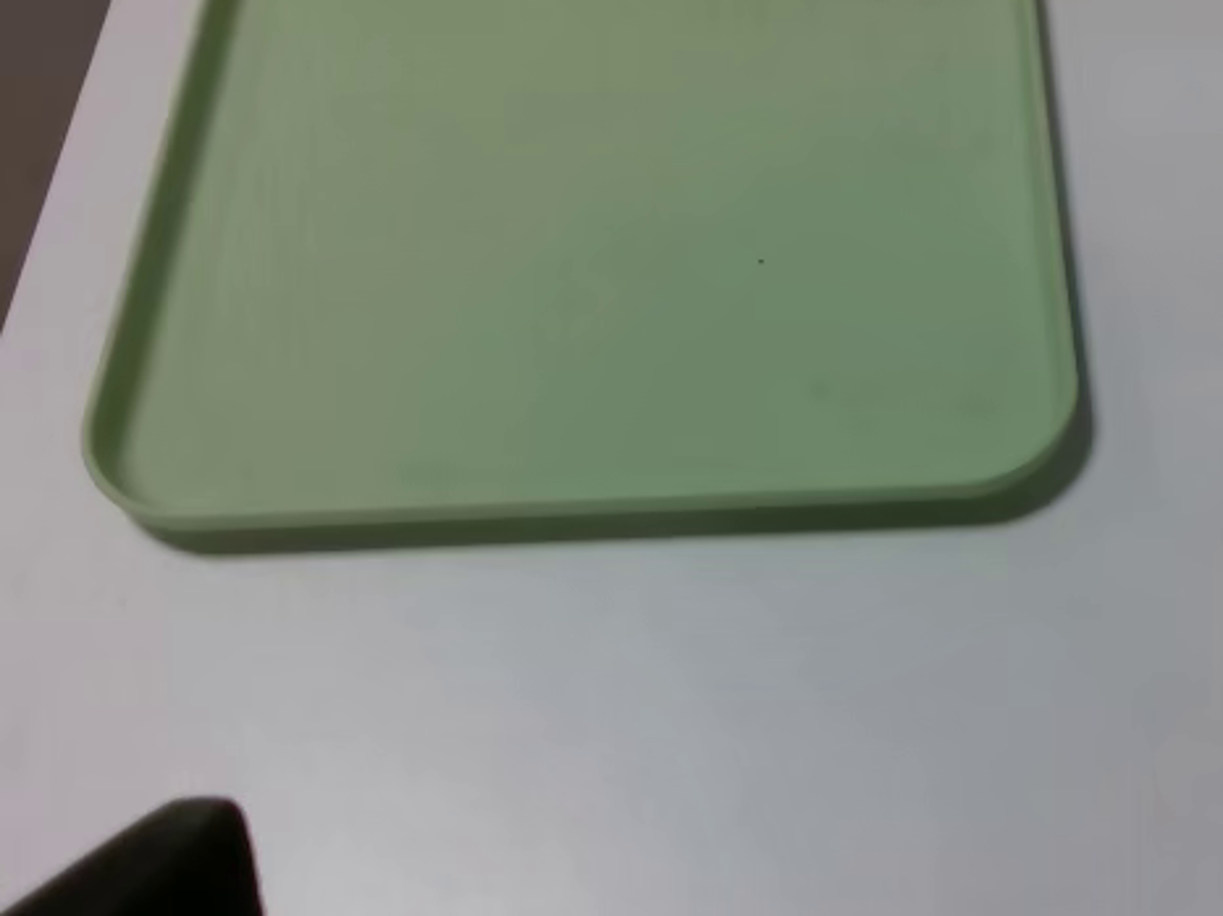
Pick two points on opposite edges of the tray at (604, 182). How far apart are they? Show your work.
Physical size: about 25.7 cm
Edges: (148, 209), (1064, 209)
Size in the image = 1064 - 148 = 916 px
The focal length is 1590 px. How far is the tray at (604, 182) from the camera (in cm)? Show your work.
Depth = focal length * physical size / size in the image = 1590 * 25.7 / 916 = 44.6 cm
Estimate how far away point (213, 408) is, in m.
0.421
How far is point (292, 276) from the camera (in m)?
0.444
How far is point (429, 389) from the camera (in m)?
0.421
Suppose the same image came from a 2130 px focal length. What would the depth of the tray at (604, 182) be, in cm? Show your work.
Depth = focal length * physical size / size in the image = 2130 * 25.7 / 916 = 59.8 cm
